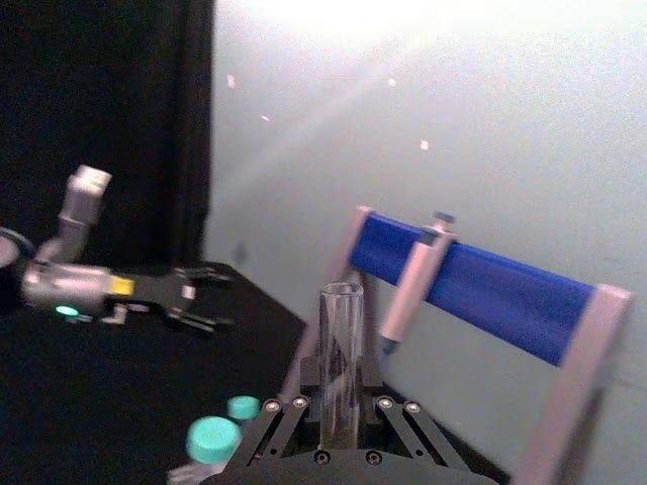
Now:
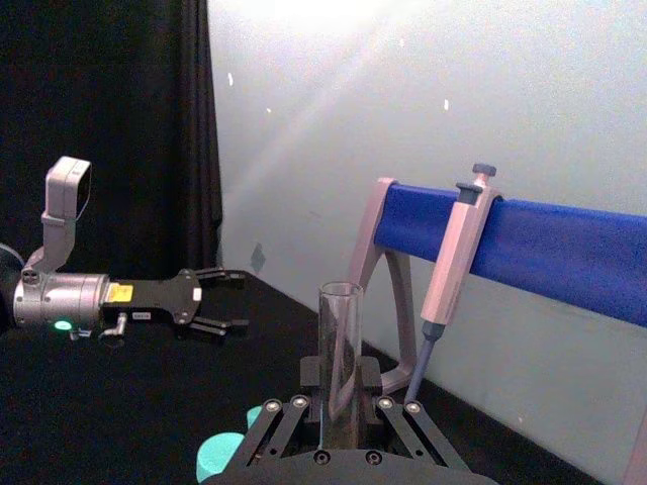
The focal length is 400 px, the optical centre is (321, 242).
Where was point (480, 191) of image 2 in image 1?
[439, 236]
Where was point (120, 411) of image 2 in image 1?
[110, 390]
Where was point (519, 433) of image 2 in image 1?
[456, 434]
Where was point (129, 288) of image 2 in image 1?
[129, 282]
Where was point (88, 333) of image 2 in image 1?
[89, 319]
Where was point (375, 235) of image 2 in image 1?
[350, 256]
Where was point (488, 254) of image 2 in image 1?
[441, 288]
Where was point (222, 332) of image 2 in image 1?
[210, 329]
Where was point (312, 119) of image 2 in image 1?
[305, 134]
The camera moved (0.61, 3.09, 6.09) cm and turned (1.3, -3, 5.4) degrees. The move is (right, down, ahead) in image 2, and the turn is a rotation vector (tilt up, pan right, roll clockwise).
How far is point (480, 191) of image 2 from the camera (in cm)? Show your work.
In image 1: (439, 236)
Lens distortion: small
Without the rotation = (439, 236) rotated by (-1.3, 3, -5.4) degrees = (461, 233)
Shift in y = 233 - 191 = 42 px
Pixels from centre = 233 - 242 = -9 px
Depth = (focal length * move down - pixels from centre * move ahead) / shift = (400 * 3.09 - (-9) * 6.09) / 42 = (1236 - (-54.81)) / 42 = 1290.81 / 42 = 30.7 cm
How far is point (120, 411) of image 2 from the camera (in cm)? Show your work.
In image 1: (110, 390)
Lens distortion: small
Without the rotation = (110, 390) rotated by (-1.3, 3, -5.4) degrees = (149, 415)
Shift in x = 149 - 120 = 29 px
Pixels from centre = 149 - 321 = -172 px
Depth = (focal length * move right - pixels from centre * move ahead) / shift = (400 * 0.61 - (-172) * 6.09) / 29 = (244 - (-1047.48)) / 29 = 1291.48 / 29 = 44.5 cm
